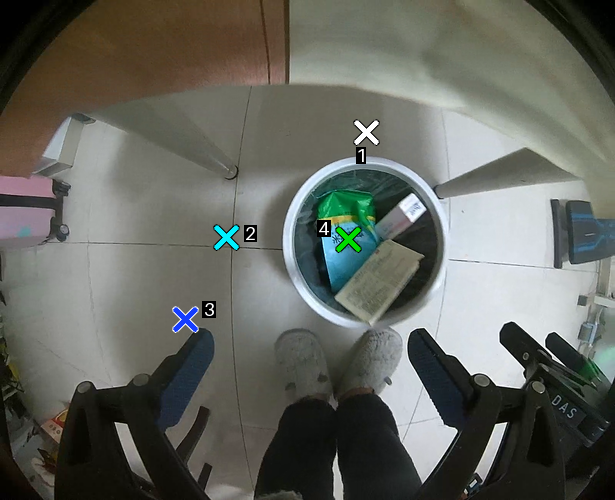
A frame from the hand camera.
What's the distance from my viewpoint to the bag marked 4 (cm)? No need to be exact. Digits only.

40

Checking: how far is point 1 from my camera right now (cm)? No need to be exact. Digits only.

58

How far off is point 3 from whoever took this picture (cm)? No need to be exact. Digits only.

60

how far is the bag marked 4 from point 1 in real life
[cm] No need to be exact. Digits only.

38

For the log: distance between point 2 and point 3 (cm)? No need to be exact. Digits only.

27

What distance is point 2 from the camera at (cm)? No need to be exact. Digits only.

59

